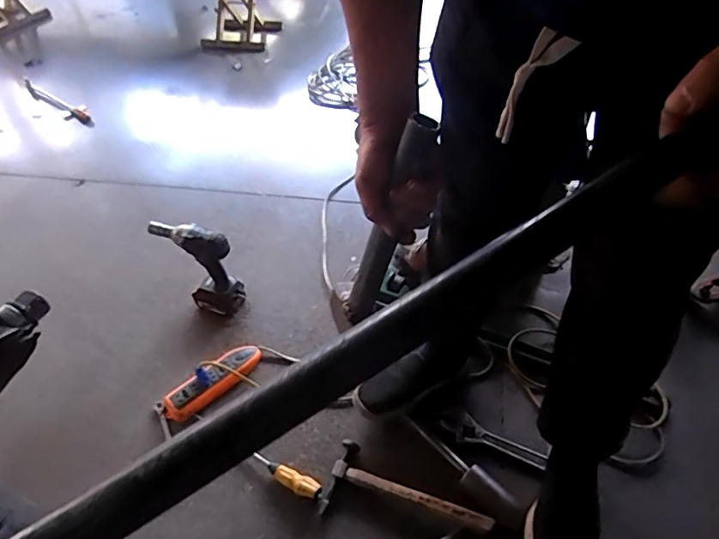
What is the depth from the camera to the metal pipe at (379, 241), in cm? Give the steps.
Edge pixels: (427, 117), (350, 322)
True size across the line of sight ≈ 24.7 cm
Size in the image = √((427 - 350)² + (322 - 117)²) = 219 px
Focal length ≈ 510 px
Depth = focal length · true size / size in the image = 510 · 24.7 / 219 = 57.5 cm
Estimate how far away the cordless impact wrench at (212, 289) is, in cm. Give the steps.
Edge pixels: (171, 225), (231, 316)
True size across the line of sight ≈ 26.6 cm
Size in the image = √((231 - 171)² + (316 - 225)²) = 109 px
Depth = focal length · true size / size in the image = 510 · 26.6 / 109 = 124.5 cm
